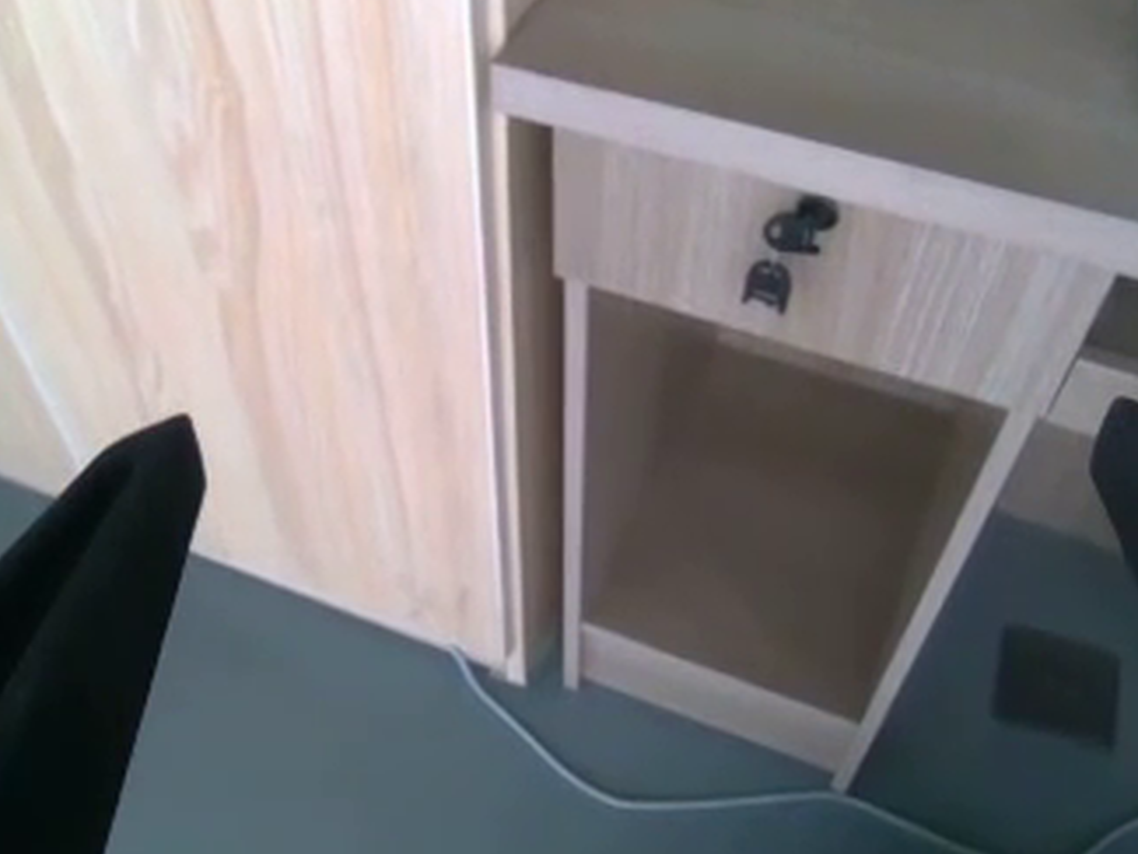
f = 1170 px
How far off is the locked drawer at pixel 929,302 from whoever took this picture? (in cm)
That's 61.5cm.
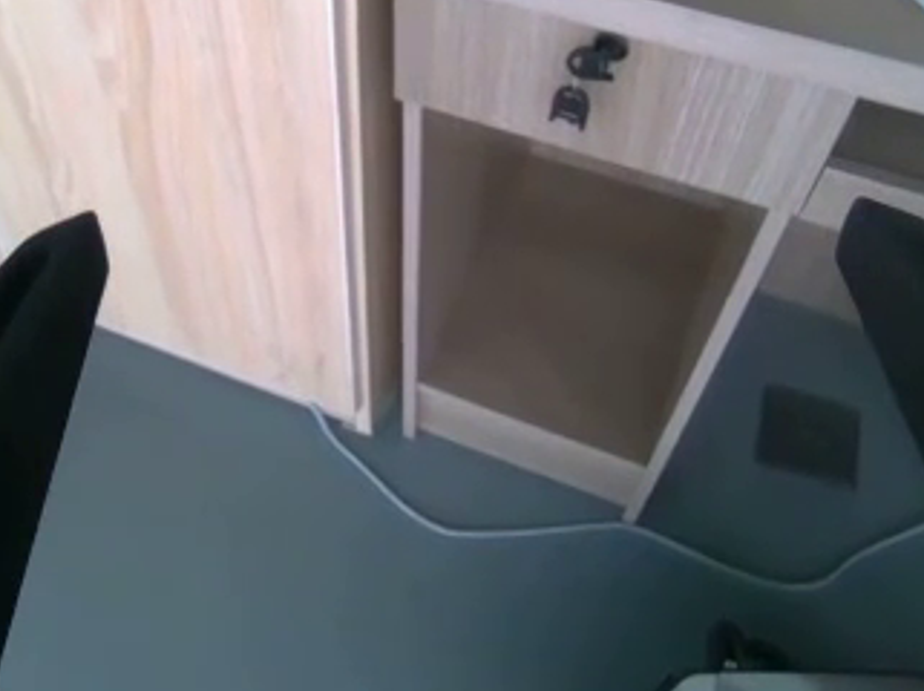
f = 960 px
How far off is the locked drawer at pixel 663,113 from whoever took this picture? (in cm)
That's 62.1cm.
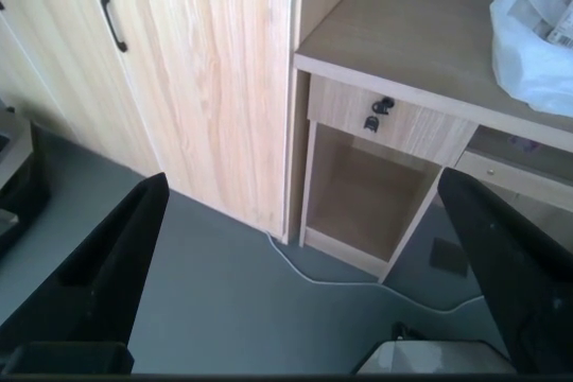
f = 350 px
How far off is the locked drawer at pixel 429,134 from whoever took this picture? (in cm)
That's 61.9cm.
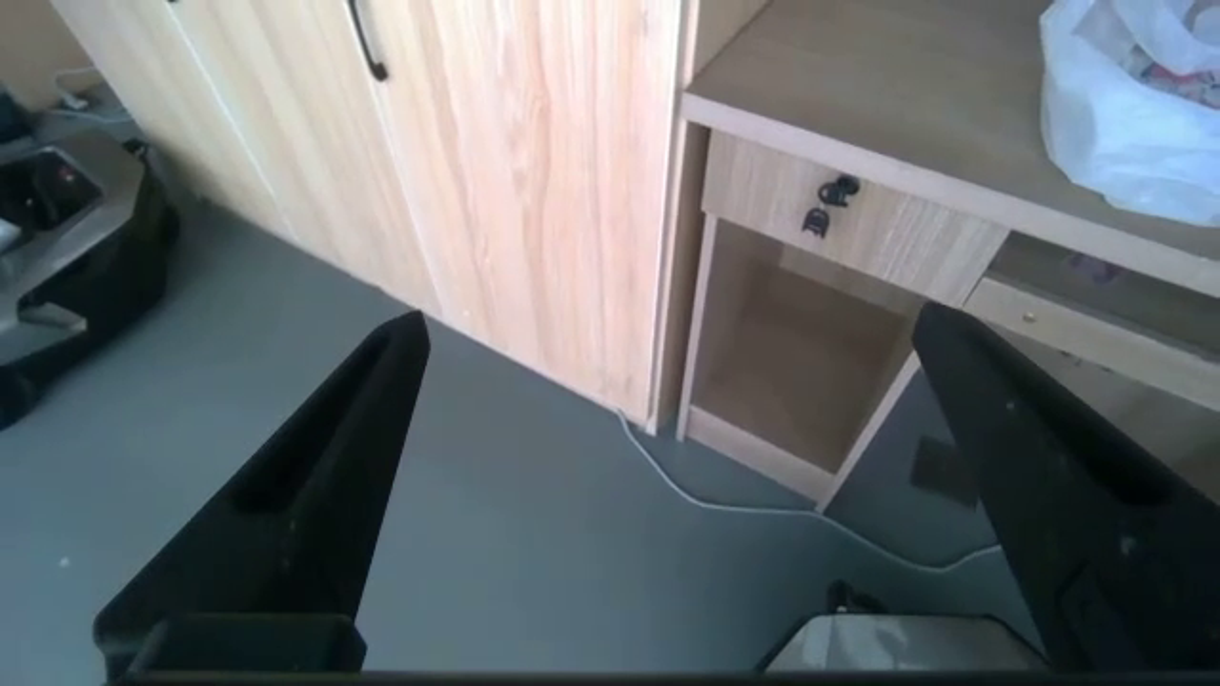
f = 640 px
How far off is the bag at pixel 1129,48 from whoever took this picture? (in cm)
That's 61.7cm.
